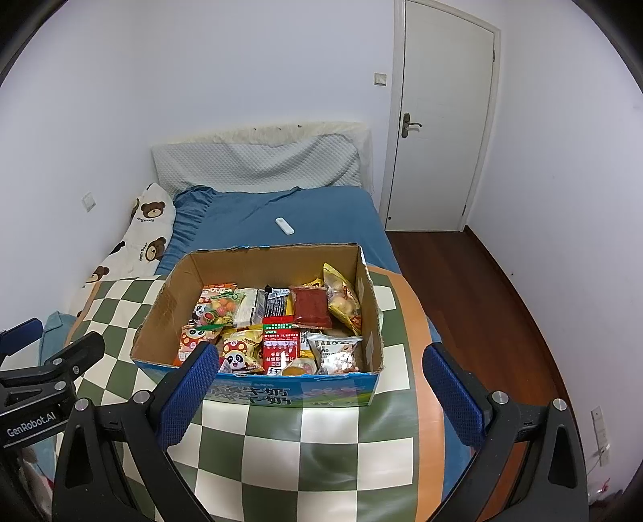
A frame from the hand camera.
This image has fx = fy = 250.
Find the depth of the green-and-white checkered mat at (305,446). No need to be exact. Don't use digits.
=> Twenty-eight centimetres
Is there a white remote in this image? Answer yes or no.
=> Yes
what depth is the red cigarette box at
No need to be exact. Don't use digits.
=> Not in view
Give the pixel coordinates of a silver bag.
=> (336,353)
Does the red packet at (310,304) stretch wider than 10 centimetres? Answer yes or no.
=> No
